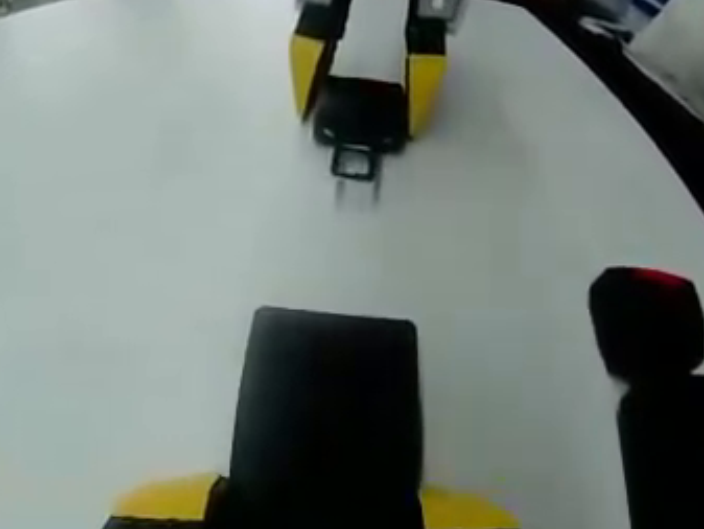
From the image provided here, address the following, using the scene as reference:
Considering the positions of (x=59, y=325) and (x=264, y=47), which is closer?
(x=59, y=325)

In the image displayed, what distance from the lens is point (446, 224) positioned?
0.21 meters

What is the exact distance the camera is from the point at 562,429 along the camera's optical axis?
0.14 meters

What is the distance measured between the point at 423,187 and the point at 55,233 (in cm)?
18.8

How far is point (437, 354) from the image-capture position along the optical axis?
160 millimetres

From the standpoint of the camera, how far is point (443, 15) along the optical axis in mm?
222

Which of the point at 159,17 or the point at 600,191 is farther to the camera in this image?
the point at 159,17

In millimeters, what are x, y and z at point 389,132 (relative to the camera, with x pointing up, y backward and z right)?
(72, -234, 21)

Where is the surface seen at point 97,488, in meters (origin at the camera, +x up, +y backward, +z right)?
(-0.072, -0.112, -0.081)

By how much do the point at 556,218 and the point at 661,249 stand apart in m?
0.07

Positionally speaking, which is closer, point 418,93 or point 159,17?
point 418,93

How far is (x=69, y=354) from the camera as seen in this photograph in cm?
14.2

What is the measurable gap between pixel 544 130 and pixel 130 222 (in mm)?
269

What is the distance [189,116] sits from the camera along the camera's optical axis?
0.25 meters

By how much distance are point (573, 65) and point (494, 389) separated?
0.40 metres

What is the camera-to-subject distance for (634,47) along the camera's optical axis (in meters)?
0.82

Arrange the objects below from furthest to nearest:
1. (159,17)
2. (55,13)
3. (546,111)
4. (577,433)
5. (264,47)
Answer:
(55,13) > (159,17) > (264,47) > (546,111) > (577,433)

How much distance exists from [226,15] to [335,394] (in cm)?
42.8

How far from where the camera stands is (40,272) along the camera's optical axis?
0.17 meters

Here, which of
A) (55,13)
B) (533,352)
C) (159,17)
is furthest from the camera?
(55,13)

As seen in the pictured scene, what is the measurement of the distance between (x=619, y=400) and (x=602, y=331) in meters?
0.03

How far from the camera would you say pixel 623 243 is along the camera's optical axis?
0.21 metres

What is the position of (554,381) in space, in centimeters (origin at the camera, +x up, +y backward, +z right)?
(-4.5, -15.6, 8.0)
